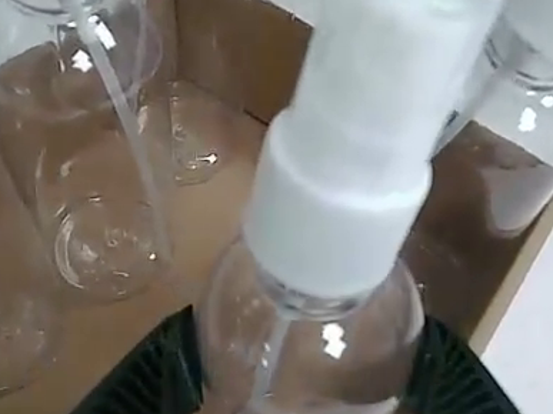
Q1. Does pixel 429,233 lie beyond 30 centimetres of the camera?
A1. Nope.

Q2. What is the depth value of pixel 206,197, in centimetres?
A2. 22.7 centimetres.

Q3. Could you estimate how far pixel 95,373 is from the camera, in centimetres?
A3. 18.7 centimetres.

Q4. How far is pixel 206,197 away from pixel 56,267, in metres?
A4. 0.056 metres.

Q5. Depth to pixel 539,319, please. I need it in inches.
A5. 8.4 inches.

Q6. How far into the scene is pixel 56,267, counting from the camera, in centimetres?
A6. 19.6 centimetres.

